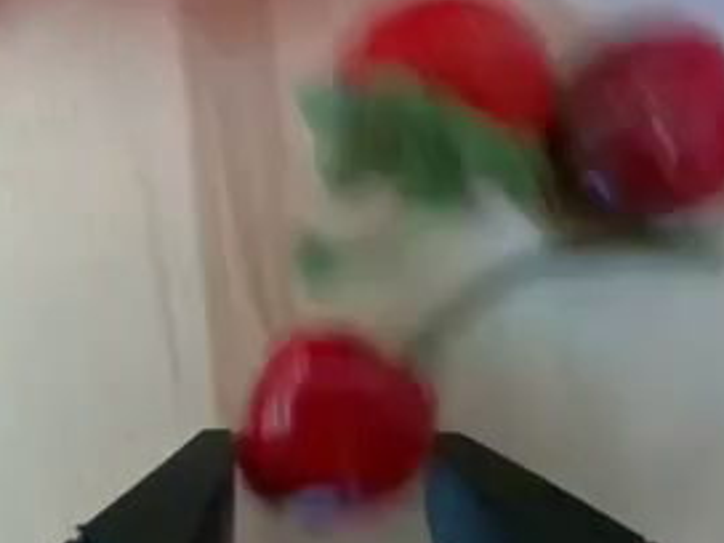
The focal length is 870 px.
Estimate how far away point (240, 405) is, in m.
0.116
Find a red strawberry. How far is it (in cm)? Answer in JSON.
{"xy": [451, 38], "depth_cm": 9.4}
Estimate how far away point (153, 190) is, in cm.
11.8
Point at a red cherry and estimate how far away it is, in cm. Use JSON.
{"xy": [339, 427], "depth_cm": 10.0}
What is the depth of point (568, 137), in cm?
9.4
